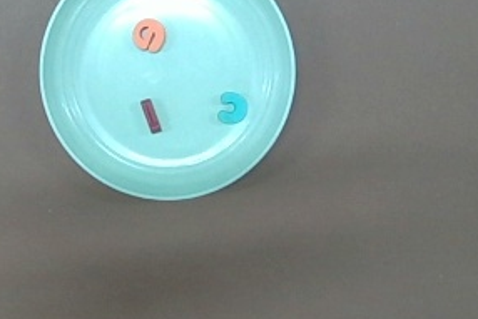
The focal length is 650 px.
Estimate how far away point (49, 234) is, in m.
0.55
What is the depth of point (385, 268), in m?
0.55
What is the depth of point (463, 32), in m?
0.51
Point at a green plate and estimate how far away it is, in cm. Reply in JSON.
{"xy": [172, 119], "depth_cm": 52.4}
